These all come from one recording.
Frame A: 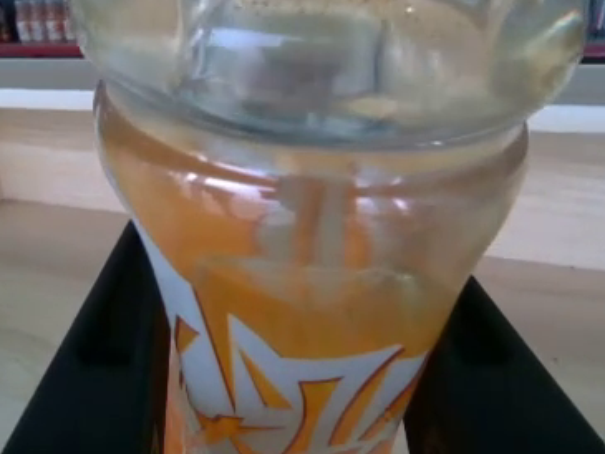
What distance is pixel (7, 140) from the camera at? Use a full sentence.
Looking through the camera, pixel (7, 140) is about 55.5 centimetres away.
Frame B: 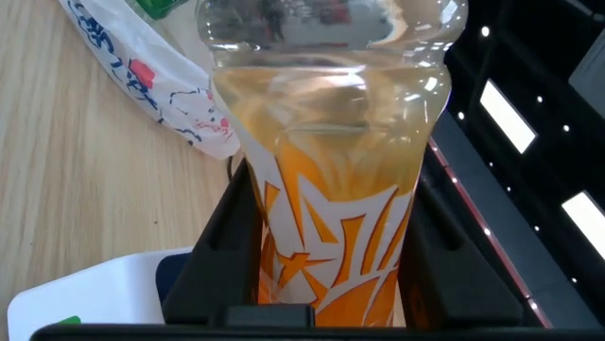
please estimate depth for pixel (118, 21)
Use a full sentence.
From the look of it, pixel (118, 21) is 25.0 centimetres from the camera.
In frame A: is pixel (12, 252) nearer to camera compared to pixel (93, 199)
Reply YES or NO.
YES.
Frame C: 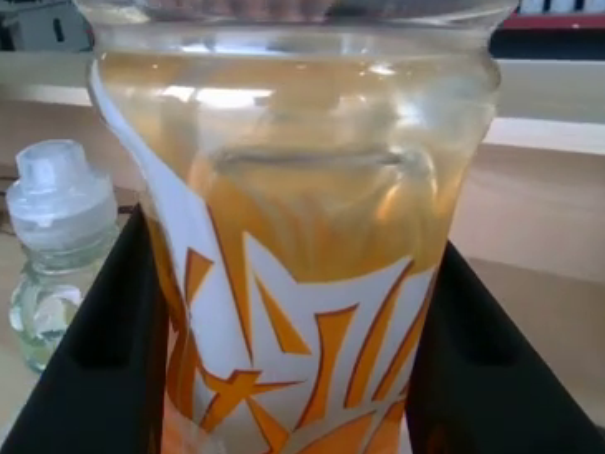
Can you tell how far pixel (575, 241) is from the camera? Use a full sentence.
From where the picture was taken, pixel (575, 241) is about 43.3 centimetres away.
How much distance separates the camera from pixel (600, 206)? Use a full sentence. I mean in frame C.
Measured from the camera, pixel (600, 206) is 41.6 centimetres away.
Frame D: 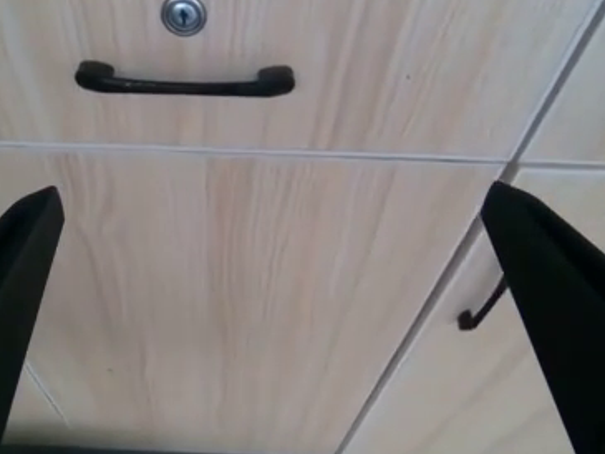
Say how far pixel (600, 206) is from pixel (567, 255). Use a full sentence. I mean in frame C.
From pixel (600, 206) to pixel (567, 255) it is 4.5 centimetres.
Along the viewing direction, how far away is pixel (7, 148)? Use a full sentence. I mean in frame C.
The camera sees pixel (7, 148) at a depth of 69.6 centimetres.
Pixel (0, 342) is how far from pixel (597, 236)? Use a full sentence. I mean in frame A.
The 3D distance between pixel (597, 236) and pixel (0, 342) comes to 44.8 centimetres.
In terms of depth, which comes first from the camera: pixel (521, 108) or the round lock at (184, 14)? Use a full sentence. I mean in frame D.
Of pixel (521, 108) and the round lock at (184, 14), the one in front from the camera's view is the round lock at (184, 14).
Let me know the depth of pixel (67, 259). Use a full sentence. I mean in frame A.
Pixel (67, 259) has a depth from the camera of 45.3 centimetres.
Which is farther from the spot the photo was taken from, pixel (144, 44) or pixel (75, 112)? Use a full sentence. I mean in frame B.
Given pixel (144, 44) and pixel (75, 112), the farther one from the lens is pixel (144, 44).
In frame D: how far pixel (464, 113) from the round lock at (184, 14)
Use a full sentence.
The distance of pixel (464, 113) from the round lock at (184, 14) is about 16.9 centimetres.
